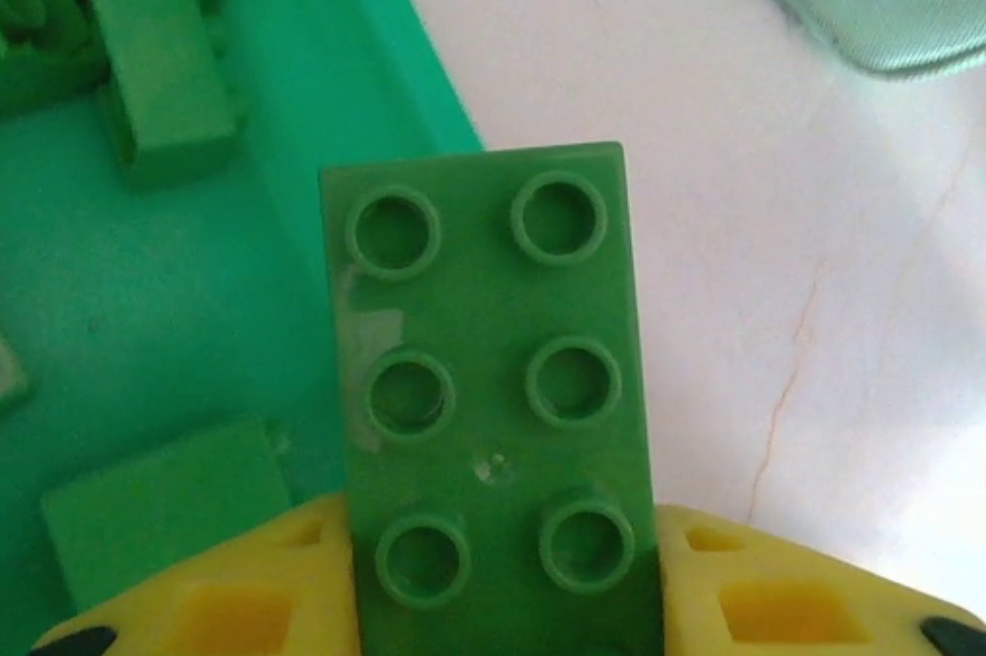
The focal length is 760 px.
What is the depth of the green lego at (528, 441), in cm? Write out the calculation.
Physical span ~ 3.1 cm
Edge pixels: (348, 458), (643, 431)
Span in pixels = sqrt((643 - 348)**2 + (458 - 431)**2) = 296 px
Depth = focal length * physical span / span in pixels = 760 * 3.1 / 296 = 8.0 cm
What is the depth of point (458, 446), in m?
0.078
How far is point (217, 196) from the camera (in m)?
0.180
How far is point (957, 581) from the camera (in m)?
0.294
